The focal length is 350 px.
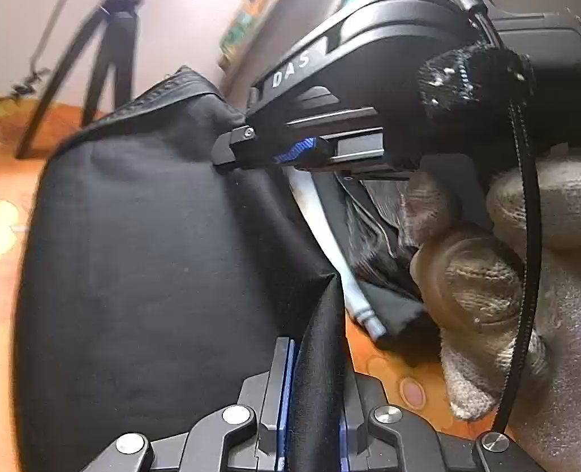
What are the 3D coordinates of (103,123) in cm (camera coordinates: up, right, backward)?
(6.6, -10.8, -17.3)

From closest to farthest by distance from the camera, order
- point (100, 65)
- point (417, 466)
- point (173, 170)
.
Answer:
point (417, 466) → point (173, 170) → point (100, 65)

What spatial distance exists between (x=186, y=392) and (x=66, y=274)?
0.281 ft

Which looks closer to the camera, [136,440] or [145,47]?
[136,440]

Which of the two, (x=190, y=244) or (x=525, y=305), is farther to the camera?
(x=190, y=244)

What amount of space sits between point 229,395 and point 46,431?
0.10 m

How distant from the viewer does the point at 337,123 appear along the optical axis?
0.349ft

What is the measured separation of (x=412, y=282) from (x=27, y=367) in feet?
0.90

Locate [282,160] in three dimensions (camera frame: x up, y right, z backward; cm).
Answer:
(3.1, -0.3, -13.9)

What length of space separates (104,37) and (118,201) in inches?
5.93

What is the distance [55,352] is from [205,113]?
5.70 inches

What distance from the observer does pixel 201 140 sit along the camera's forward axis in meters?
0.17

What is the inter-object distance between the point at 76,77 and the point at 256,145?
351mm

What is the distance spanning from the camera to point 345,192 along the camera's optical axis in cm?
37.3

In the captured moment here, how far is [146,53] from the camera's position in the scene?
345mm

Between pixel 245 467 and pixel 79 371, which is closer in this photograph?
pixel 245 467

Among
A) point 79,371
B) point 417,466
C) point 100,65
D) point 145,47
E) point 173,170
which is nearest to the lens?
point 417,466

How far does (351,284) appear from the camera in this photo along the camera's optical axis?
1.008 ft

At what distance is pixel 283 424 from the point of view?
0.08 m

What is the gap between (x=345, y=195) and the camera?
37.1 cm

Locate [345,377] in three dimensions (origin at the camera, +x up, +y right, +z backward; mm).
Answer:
(-41, 16, -94)

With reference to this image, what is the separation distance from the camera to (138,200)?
0.522 feet

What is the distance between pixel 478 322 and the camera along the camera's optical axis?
0.08 metres
